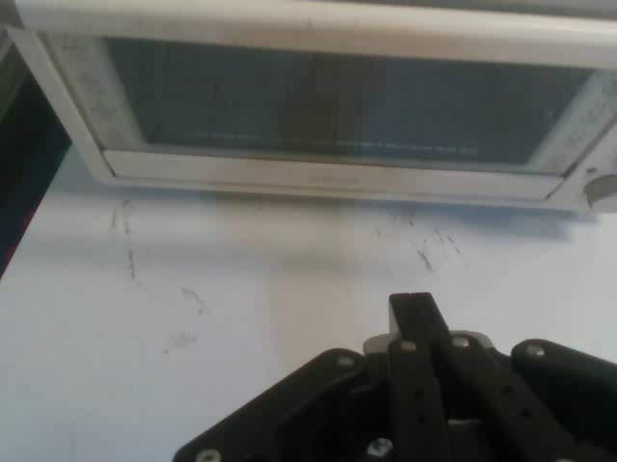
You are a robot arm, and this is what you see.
**Distance of the point at (211, 340) from the lens? Round it.**
51 centimeters

**Distance of the point at (51, 127) from the lens? Round it.**
59 centimeters

**Distance of the point at (64, 191) from the lens? Round it.**
56 centimeters

**Distance of the point at (429, 184) from the lens? Round it.**
51 centimeters

**Distance of the point at (180, 440) from the lens? Round it.**
47 centimeters

**Distance of the point at (35, 347) from the lens? Round it.**
50 centimeters

**In this photo, does the point at (512, 189) lie less than 20 centimeters from the point the shot was taken from? Write 1 for yes and 0 for no.**
0

